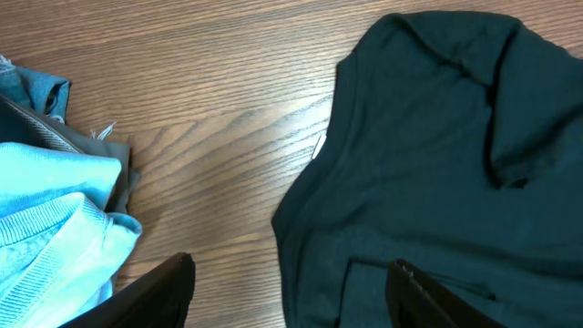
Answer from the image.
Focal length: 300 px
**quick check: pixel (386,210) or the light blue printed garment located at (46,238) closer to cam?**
light blue printed garment located at (46,238)

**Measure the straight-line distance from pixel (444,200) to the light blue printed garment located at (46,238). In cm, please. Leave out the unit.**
32.8

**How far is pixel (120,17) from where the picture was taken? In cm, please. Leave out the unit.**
27.8

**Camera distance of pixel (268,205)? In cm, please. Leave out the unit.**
29.3

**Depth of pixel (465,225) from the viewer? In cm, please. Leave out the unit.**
30.7

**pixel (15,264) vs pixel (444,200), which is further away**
pixel (444,200)

